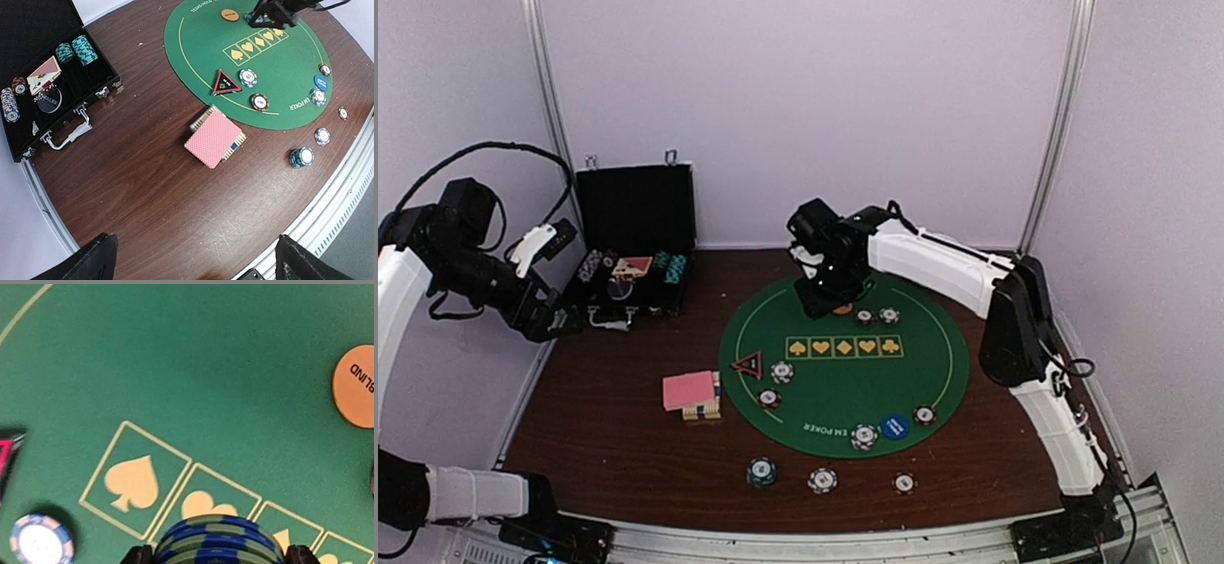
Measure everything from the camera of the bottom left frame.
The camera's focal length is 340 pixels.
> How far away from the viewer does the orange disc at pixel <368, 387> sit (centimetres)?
17.8 centimetres, roughly.
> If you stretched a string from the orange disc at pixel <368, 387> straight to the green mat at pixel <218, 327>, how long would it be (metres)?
Straight line: 0.095 metres.
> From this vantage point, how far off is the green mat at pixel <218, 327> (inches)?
Somewhere near 7.1 inches.
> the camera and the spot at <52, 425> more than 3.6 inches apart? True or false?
True.
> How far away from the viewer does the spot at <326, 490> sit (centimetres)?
I'd estimate 18.5 centimetres.
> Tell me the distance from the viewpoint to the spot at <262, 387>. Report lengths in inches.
Its depth is about 7.1 inches.
